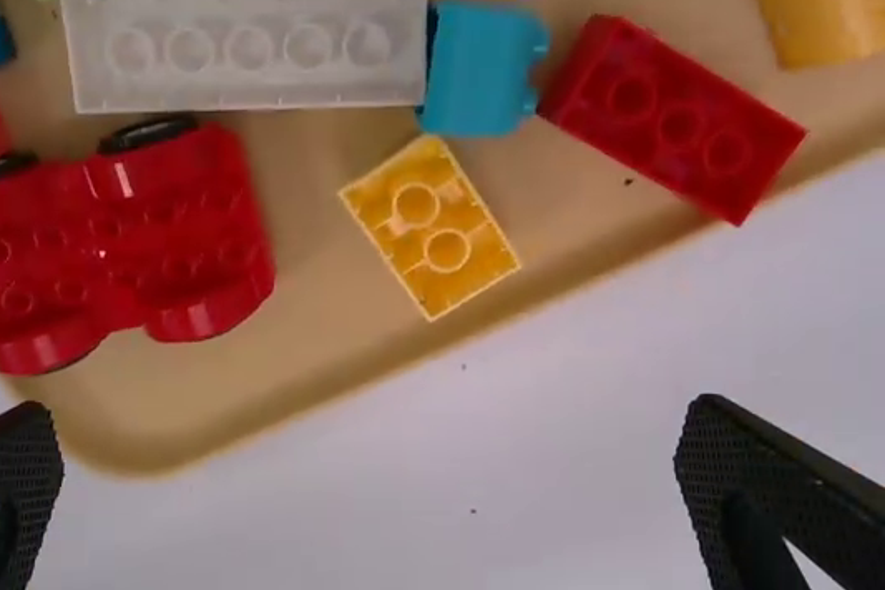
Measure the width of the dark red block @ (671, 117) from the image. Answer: 3.2 centimeters.
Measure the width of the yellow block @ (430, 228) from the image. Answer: 3.2 centimeters.
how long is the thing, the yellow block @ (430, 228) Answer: 4.7 centimeters.
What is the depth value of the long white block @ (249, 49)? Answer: 17.8 centimeters.
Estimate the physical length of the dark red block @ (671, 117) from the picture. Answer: 6.8 centimeters.
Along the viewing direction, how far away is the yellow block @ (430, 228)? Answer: 18.6 centimeters.
